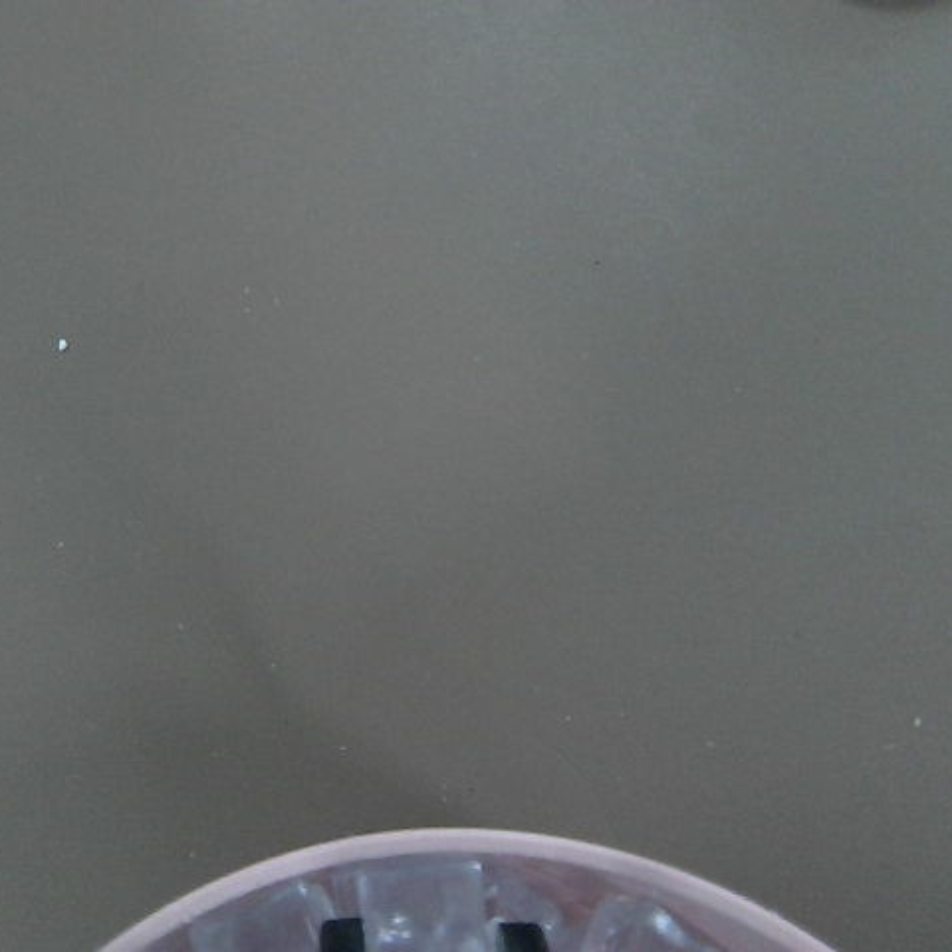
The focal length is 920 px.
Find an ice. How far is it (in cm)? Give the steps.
Location: (280, 923)
Endpoints: (205, 917), (332, 917)
Size in pixels = 332 - 205 = 127 px
Physical size ≈ 2.2 cm
Depth = focal length · physical size / size in pixels = 920 · 2.2 / 127 = 15.9 cm
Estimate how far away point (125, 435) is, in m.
0.267
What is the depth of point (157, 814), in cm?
24.4
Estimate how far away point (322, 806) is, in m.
0.241
